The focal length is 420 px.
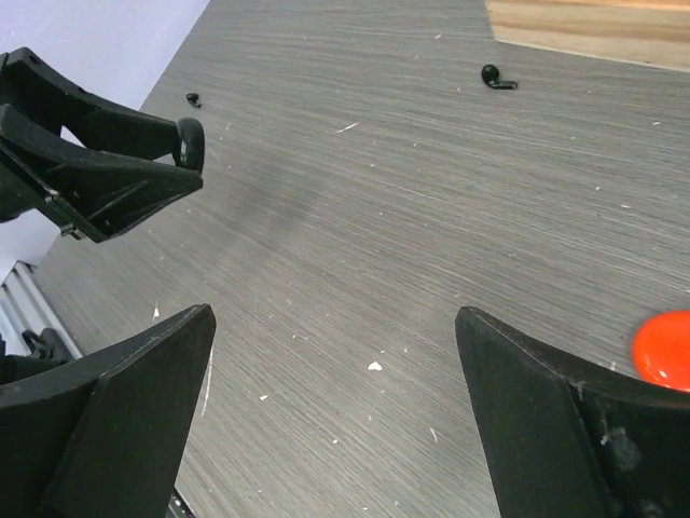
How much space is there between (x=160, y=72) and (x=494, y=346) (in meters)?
0.79

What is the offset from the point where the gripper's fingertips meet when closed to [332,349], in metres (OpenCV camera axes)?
(-0.003, 0.052, 0.196)

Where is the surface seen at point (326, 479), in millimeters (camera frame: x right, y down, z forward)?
(-10, 159, 310)

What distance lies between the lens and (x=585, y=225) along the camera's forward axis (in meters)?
0.28

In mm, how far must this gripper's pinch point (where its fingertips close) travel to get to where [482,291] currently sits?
185

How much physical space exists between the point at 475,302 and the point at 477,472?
110 millimetres

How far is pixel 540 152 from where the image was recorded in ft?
1.04

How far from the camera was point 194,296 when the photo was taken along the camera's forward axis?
45.2cm

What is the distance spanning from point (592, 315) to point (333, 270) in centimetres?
19.9

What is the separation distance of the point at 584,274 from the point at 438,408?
0.13 m

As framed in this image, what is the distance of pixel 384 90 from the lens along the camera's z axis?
420mm

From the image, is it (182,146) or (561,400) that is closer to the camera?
(561,400)

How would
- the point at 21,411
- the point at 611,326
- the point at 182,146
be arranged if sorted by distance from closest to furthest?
1. the point at 21,411
2. the point at 611,326
3. the point at 182,146

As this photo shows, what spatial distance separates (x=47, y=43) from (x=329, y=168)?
1.664 ft

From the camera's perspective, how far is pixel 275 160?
46.4 cm

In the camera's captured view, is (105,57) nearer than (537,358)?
No

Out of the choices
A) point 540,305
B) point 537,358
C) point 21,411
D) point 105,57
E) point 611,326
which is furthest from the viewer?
point 105,57

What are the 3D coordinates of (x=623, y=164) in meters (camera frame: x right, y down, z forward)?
(0.193, -0.067, 0.284)

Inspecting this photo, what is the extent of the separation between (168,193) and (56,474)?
257 mm

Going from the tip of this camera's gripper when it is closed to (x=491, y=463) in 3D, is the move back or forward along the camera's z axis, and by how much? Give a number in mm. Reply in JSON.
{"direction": "back", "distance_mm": 32}

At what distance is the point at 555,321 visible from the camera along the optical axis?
27.2 cm

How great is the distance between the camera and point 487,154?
0.34 meters

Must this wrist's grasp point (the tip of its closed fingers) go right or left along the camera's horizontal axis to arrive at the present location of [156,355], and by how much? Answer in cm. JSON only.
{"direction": "left", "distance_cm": 4.4}

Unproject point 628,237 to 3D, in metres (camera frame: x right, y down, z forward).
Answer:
(0.184, -0.017, 0.268)

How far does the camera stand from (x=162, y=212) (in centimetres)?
54.0

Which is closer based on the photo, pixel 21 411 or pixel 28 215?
pixel 21 411

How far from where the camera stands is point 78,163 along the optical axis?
0.25 meters
